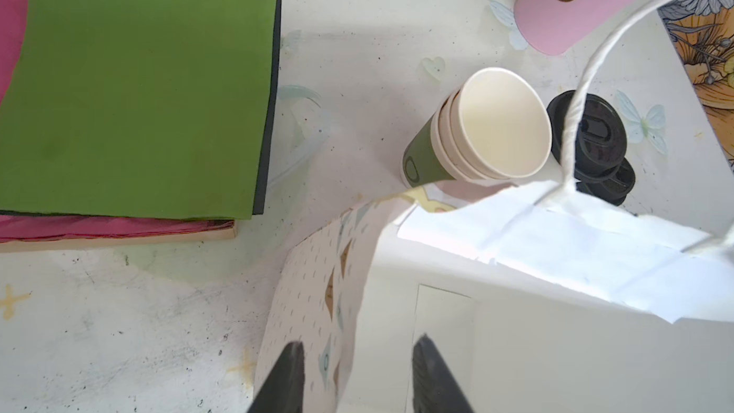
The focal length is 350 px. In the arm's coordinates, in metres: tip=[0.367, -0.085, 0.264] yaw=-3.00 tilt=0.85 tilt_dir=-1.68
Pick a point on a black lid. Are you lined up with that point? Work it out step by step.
Black lid: pixel (602, 144)
Spot straight below the gripper: (358, 365)
Offset right in the image: about 0.281 m
Offset up in the image: about 0.143 m
Image right, in the arm's axes = (cos(yaw), sin(yaw)) = (cos(-3.00), sin(-3.00)) = (-0.990, -0.141)
Image up, in the arm's axes = (-sin(yaw), cos(yaw)) = (0.141, -0.990)
Move = offset right * image right + offset up * image up = 0.281 * (-0.990, -0.141) + 0.143 * (0.141, -0.990) = (-0.258, -0.181) m
New position = tip + move = (0.367, -0.085) + (-0.258, -0.181) = (0.109, -0.266) m
Distance to move = sqrt((-0.258)^2 + (-0.181)^2) = 0.315 m
Lined up (within 0.02 m)? 0.315 >= 0.02, so no
